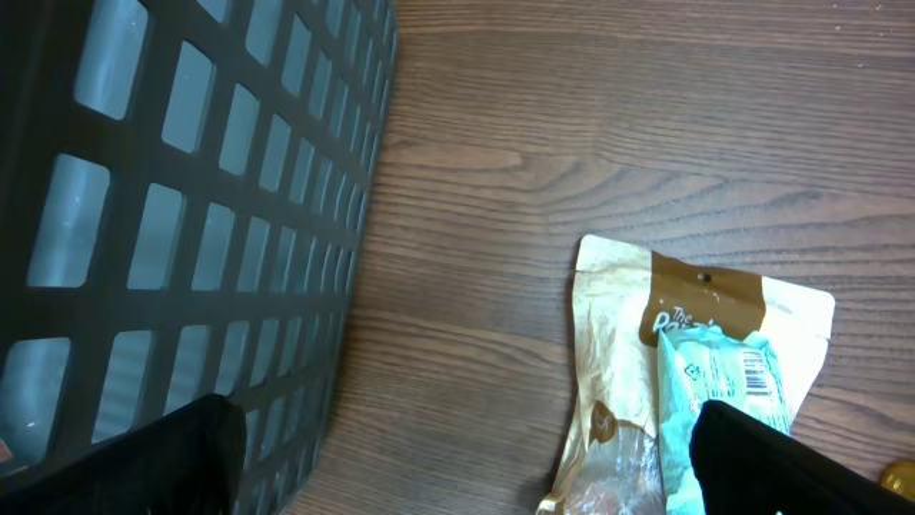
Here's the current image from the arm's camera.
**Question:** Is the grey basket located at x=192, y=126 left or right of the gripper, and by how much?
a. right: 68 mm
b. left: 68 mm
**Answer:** b.

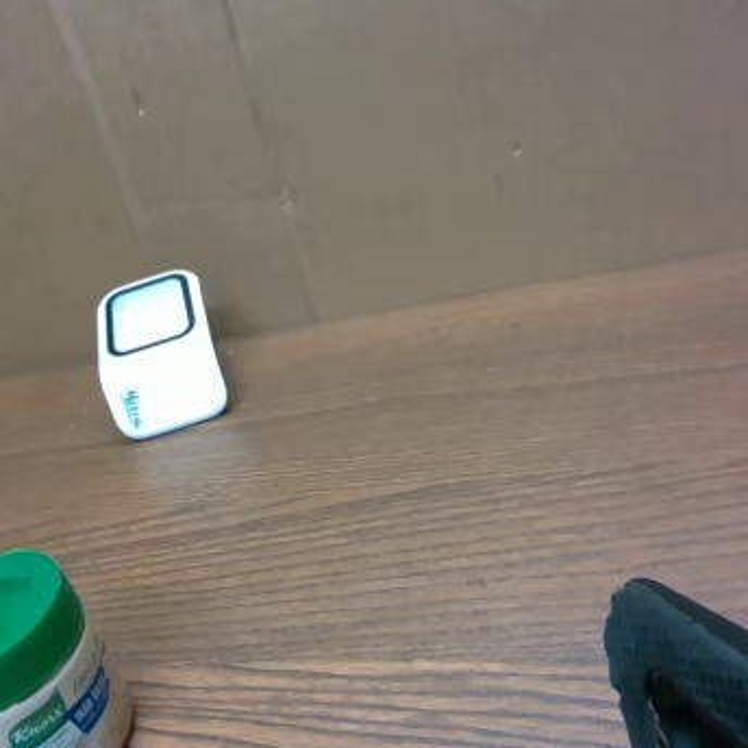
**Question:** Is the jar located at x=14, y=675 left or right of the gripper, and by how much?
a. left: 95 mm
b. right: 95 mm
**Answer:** a.

